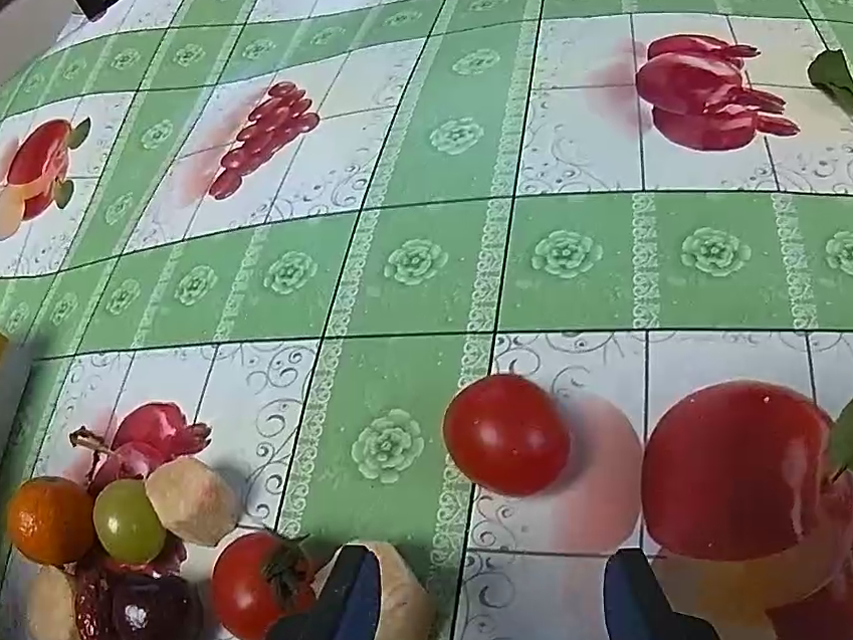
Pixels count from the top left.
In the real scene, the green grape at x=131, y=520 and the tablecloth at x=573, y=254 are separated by seven inches, point to point.
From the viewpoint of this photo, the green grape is seven inches away.
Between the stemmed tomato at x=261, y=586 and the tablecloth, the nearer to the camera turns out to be the stemmed tomato.
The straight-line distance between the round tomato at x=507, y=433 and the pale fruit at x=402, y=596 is two inches.
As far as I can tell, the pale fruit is six inches from the camera.
